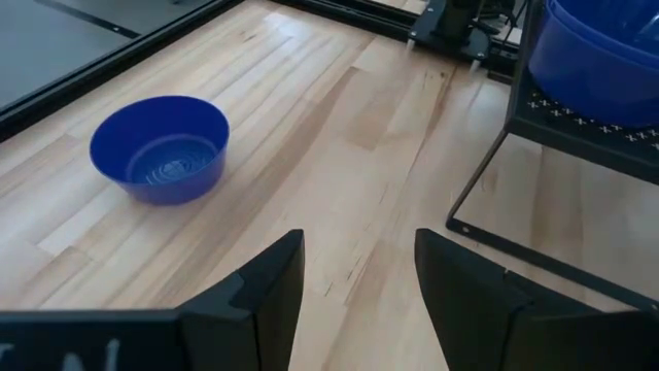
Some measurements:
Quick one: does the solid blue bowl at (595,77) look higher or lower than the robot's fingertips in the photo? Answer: higher
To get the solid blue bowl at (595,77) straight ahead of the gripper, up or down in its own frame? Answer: up
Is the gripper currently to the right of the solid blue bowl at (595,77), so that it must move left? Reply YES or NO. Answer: NO
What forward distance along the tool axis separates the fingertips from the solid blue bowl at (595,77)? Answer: 116 mm
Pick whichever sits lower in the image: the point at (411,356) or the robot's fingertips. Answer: the point at (411,356)
